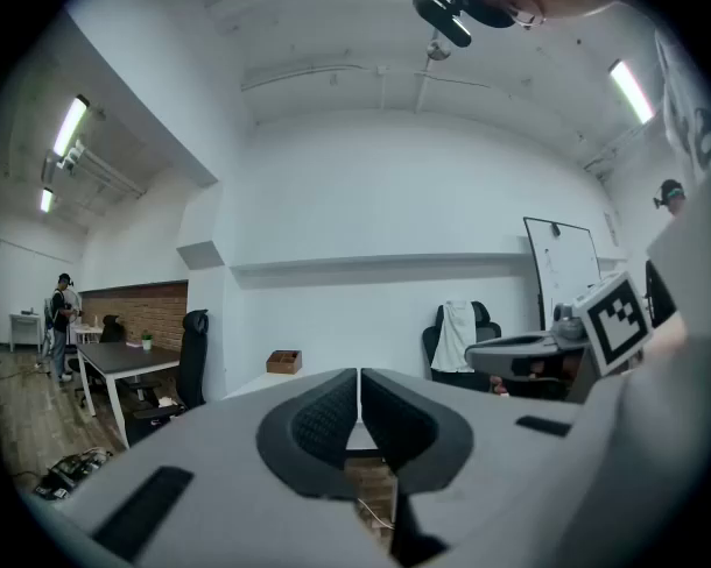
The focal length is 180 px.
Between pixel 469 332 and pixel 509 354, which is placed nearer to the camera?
pixel 509 354

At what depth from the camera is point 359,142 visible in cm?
120.1

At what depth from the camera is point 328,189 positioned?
45.20 inches

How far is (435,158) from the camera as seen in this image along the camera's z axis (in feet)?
3.769

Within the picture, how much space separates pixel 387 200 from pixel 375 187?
5.22 inches

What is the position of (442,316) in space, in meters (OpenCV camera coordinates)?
(0.565, 0.211, 1.071)

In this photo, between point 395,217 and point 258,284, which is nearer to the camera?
point 395,217

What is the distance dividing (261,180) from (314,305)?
1.096 metres

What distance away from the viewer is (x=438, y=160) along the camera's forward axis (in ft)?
3.762

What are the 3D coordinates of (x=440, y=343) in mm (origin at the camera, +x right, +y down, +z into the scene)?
(533, 382, 1022)

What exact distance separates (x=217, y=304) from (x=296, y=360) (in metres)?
0.678

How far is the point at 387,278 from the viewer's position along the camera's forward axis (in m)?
1.217

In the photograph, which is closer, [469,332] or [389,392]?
[389,392]

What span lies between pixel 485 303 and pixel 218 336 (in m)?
1.939

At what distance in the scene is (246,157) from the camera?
4.147ft

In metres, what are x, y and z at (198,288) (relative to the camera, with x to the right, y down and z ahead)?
(-1.177, 0.038, 1.062)

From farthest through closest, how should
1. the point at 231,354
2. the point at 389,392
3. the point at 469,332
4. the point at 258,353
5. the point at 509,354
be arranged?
the point at 258,353, the point at 231,354, the point at 469,332, the point at 509,354, the point at 389,392

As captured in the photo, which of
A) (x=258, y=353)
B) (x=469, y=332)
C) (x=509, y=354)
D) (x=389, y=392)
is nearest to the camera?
(x=389, y=392)

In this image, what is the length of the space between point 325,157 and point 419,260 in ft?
3.547

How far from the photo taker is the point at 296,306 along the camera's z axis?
3.980 feet

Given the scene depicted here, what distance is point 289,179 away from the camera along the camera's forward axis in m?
1.181

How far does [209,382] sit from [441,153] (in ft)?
8.228

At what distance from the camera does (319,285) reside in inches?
48.33
